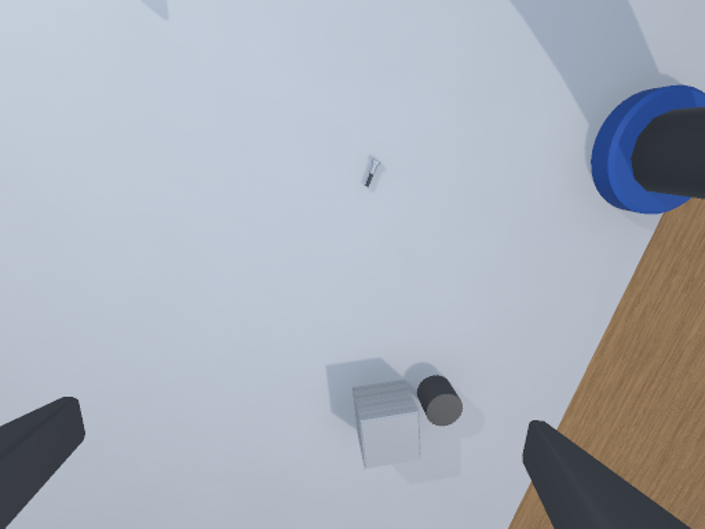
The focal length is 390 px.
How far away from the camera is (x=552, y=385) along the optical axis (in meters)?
0.351

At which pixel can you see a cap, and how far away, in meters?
(439, 401), 0.308 meters

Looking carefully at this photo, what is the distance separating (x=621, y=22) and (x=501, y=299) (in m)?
0.211

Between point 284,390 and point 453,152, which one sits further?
point 284,390

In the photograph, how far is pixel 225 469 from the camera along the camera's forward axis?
0.332 meters

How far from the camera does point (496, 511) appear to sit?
15.23 inches

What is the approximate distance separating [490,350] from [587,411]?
4.409 ft

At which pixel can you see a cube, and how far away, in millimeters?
(387, 423), 286 millimeters

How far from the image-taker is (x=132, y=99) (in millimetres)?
245

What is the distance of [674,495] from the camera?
61.56 inches

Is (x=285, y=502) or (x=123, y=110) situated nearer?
(x=123, y=110)

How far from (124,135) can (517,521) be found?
181.0cm

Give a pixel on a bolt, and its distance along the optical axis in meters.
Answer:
(372, 171), 0.271 meters

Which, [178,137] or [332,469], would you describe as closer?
[178,137]

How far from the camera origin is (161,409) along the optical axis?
1.012 feet

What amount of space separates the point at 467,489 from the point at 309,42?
1.321 feet

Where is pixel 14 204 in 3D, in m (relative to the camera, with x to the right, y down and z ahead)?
(-0.219, -0.039, 0.253)

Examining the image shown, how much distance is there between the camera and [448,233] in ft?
0.974

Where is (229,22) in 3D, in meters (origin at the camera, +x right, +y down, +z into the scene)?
(-0.076, -0.148, 0.240)

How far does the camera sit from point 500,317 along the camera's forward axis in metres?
0.324
